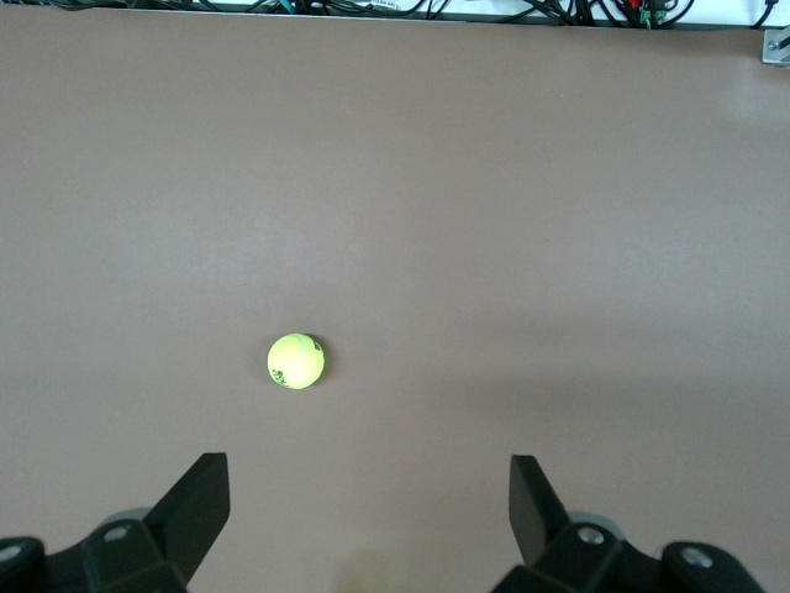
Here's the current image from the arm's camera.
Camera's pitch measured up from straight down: 2 deg
